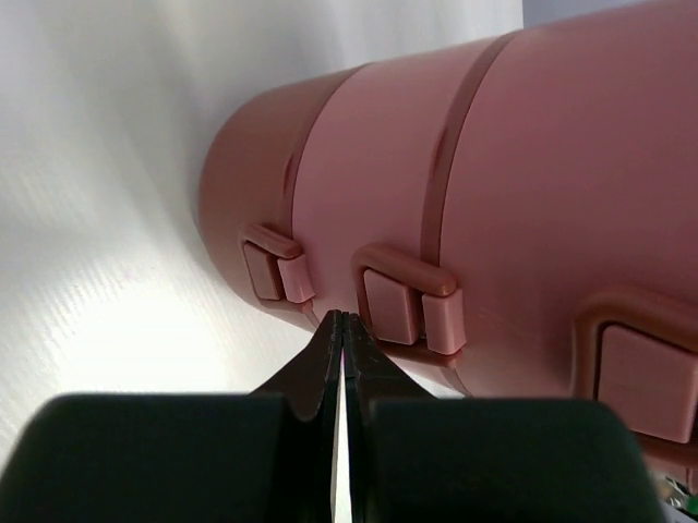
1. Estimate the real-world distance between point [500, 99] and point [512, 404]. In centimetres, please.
9.6 centimetres
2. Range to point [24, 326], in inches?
7.4 inches
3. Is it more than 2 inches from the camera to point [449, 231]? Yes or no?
Yes
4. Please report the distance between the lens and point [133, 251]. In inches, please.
8.5 inches
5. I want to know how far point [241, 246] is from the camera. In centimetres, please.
18.4 centimetres
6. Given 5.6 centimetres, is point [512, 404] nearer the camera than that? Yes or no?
Yes
